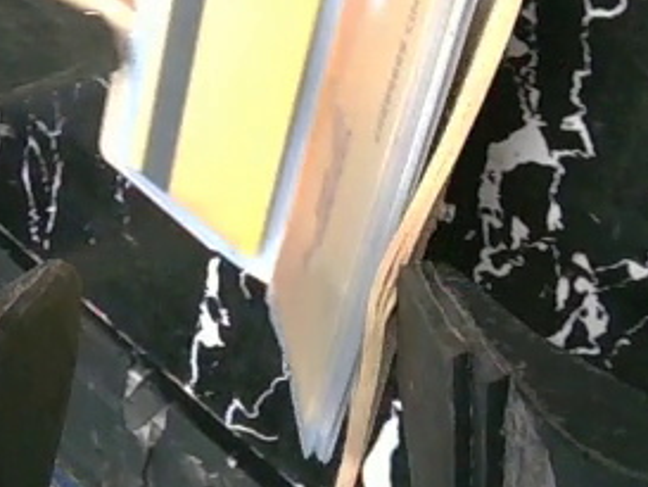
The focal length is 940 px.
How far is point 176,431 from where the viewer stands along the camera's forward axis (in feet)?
0.92

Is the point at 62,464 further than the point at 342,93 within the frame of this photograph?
Yes

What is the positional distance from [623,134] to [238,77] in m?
0.09

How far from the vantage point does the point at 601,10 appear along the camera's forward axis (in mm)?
163

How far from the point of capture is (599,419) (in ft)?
0.28

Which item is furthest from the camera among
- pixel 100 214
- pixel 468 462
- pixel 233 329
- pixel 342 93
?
pixel 100 214

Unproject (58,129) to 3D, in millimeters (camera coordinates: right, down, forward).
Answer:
(-84, -36, 292)

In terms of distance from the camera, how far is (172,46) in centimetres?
22.6

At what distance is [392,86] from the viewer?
0.540 feet

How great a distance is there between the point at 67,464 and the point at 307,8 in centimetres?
20.3

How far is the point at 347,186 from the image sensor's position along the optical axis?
180mm

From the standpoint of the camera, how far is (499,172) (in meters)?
0.18

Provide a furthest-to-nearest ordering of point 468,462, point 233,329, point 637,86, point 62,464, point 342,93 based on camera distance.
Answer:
point 62,464 > point 233,329 > point 342,93 > point 637,86 > point 468,462

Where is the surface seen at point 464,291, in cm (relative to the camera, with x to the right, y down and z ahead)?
(1.9, 0.6, 12.7)

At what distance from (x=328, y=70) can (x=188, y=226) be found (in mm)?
67

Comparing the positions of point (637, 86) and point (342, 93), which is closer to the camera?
point (637, 86)

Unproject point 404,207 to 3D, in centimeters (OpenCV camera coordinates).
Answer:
(1.4, -0.6, 16.2)

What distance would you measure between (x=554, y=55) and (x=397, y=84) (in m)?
0.03

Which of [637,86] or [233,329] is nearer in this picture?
[637,86]

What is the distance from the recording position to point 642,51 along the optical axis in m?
0.16

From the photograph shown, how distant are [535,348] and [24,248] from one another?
25.1 cm

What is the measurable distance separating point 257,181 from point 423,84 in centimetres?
6.9

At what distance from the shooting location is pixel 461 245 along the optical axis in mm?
194
